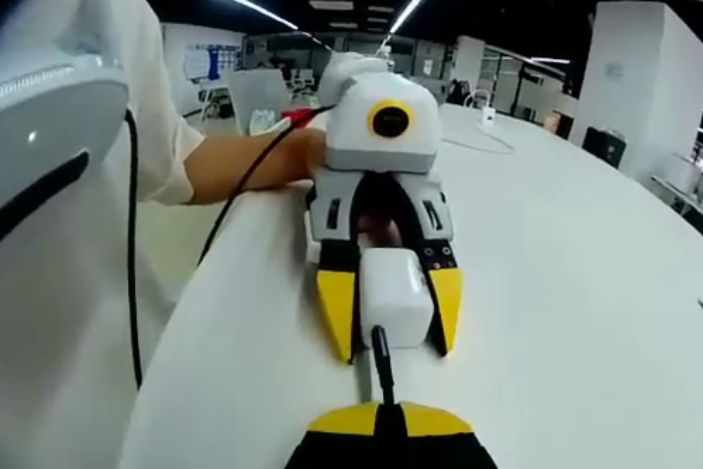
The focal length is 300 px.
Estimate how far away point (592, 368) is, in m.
0.162
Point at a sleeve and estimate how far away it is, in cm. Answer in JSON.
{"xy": [168, 138], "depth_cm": 23.6}
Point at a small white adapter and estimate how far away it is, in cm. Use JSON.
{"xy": [393, 293], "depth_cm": 15.2}
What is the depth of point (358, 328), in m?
0.163
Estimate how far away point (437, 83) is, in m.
4.899
